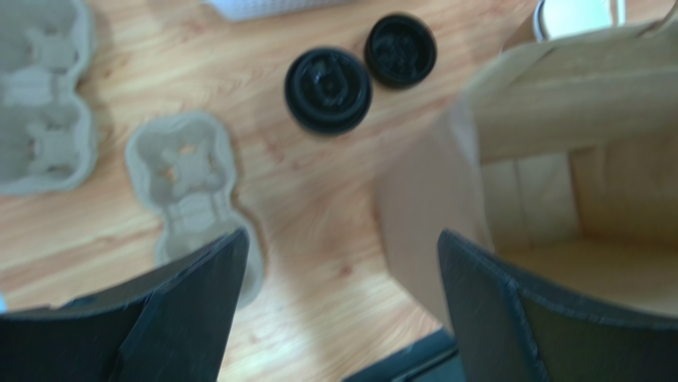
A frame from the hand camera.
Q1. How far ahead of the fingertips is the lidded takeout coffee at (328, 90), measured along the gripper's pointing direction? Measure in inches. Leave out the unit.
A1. 8.2

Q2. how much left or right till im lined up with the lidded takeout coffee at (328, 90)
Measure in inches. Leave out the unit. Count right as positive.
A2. -0.6

